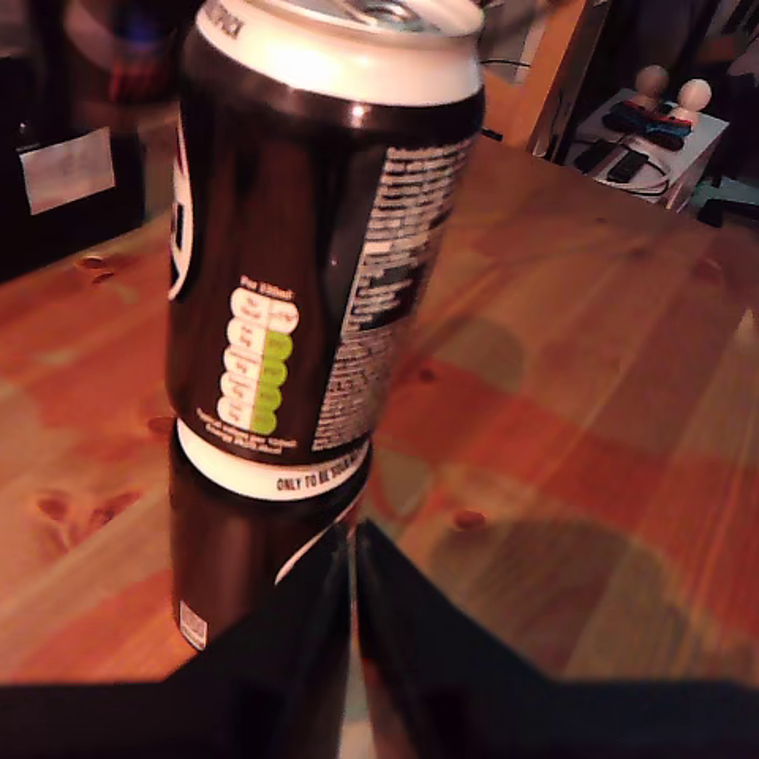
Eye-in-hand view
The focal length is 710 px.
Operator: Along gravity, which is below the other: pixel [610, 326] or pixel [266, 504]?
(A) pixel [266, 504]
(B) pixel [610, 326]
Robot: B
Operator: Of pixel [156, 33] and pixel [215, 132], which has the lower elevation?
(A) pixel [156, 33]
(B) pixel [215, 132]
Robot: A
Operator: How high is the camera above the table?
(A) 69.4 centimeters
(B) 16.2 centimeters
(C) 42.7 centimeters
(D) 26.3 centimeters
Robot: D
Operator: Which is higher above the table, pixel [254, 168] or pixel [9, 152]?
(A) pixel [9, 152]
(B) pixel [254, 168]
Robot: B
